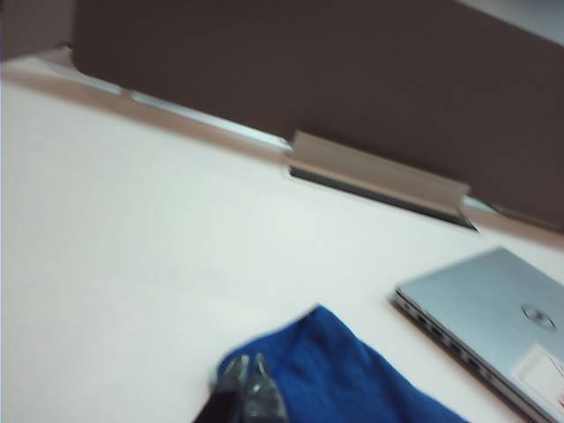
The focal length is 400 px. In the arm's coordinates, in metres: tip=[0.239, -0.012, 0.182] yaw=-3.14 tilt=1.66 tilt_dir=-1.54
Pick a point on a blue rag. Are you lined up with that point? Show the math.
Blue rag: pixel (331, 378)
Going straight down, the gripper lands: below the image
Error right in the image ≈ 0.090 m
Error up in the image ≈ 0.161 m
Image right, in the arm's axes = (cos(yaw), sin(yaw)) = (cos(-3.14), sin(-3.14)) = (-1.000, -0.002)
Image up, in the arm's axes = (-sin(yaw), cos(yaw)) = (0.002, -1.000)
Move = error right × image right + error up × image up = 0.090 × (-1.000, -0.002) + 0.161 × (0.002, -1.000) = (-0.090, -0.161) m
New position = tip + move = (0.239, -0.012) + (-0.090, -0.161) = (0.149, -0.173) m
Distance to move = √((-0.090)² + (-0.161)²) = 0.184 m
Lined up (within 0.02 m)? 0.184 ≥ 0.02, so no
